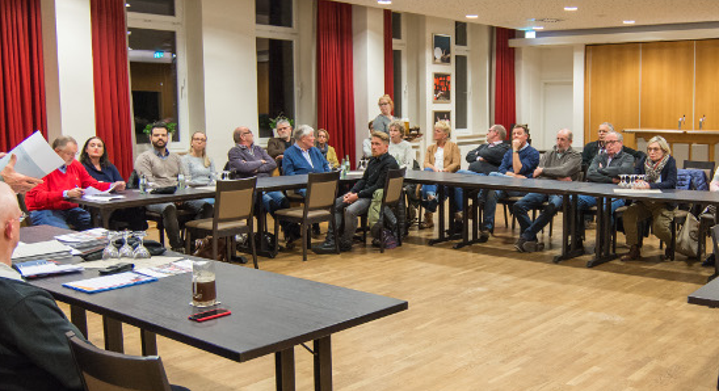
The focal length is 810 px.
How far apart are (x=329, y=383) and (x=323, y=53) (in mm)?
8804

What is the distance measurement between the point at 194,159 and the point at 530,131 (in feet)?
28.3

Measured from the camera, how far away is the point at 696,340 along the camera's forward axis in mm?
4674

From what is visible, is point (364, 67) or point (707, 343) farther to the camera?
point (364, 67)

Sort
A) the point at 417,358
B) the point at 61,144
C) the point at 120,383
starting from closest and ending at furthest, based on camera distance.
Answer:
the point at 120,383 < the point at 417,358 < the point at 61,144

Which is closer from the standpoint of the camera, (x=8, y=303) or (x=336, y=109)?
(x=8, y=303)

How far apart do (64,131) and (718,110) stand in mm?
9694

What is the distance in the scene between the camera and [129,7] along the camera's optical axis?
32.6 ft

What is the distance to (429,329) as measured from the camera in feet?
16.7

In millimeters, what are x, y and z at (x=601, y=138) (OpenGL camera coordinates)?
(2462, 584, -7985)

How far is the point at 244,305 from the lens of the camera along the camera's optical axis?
295 cm

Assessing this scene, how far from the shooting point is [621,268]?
270 inches

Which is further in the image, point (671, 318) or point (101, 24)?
point (101, 24)

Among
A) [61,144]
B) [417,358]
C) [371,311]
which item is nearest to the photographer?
[371,311]

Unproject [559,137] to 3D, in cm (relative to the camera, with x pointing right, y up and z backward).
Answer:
(222, 65, -875)

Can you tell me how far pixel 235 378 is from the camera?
432 centimetres

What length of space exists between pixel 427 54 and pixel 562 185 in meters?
6.09

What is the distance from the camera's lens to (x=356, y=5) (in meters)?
11.7

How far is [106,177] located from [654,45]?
376 inches

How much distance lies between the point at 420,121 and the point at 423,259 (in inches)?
231

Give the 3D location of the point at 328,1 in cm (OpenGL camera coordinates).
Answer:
(-39, 264, -1127)

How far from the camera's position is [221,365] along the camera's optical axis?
455cm

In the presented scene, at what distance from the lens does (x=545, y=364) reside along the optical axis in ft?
14.3
